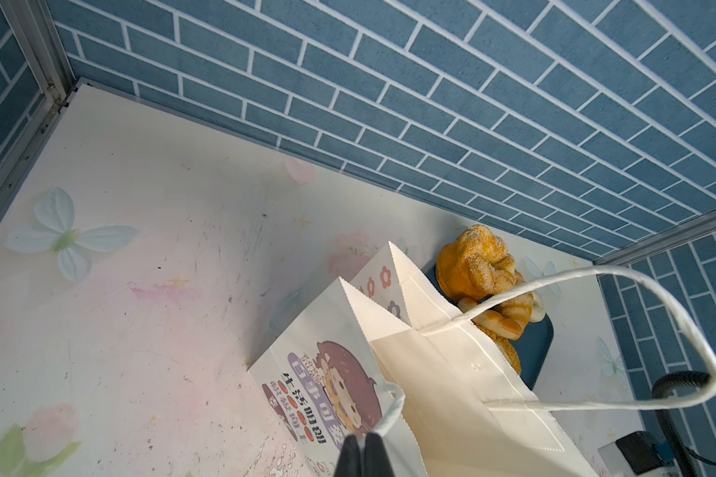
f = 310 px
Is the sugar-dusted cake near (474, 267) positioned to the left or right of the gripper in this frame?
right
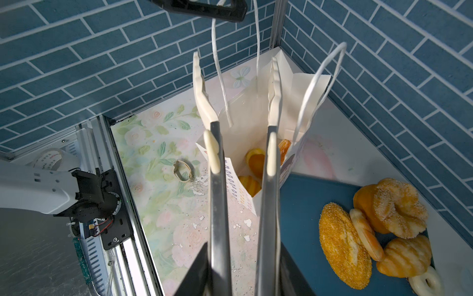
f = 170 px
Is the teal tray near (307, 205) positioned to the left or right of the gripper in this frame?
right
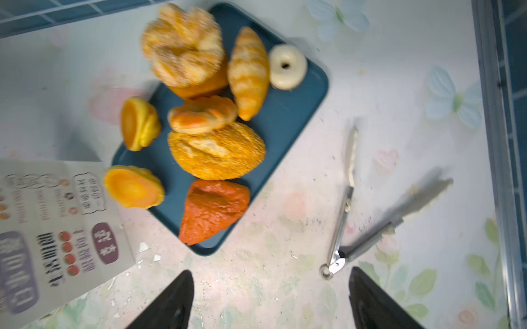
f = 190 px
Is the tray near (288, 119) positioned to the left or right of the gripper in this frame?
right
